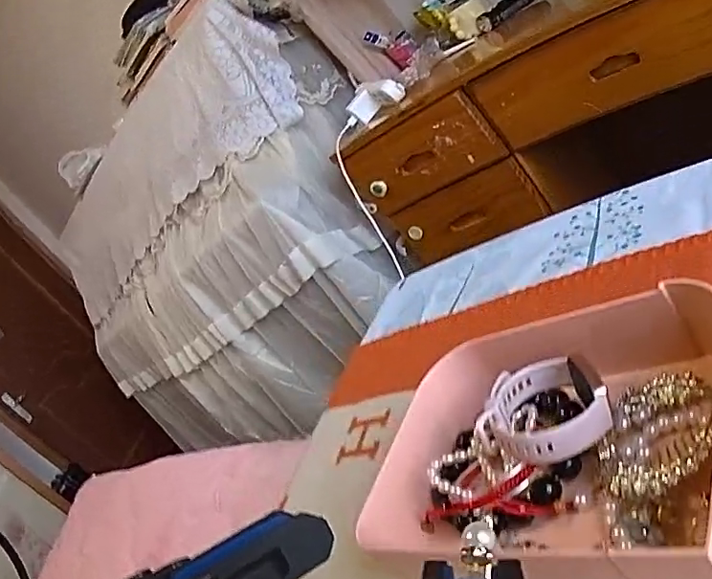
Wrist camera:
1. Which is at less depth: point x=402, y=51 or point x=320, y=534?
Point x=320, y=534
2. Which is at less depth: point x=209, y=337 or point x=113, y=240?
Point x=209, y=337
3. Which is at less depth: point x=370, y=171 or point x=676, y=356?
Point x=676, y=356
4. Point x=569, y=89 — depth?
Roughly 88cm
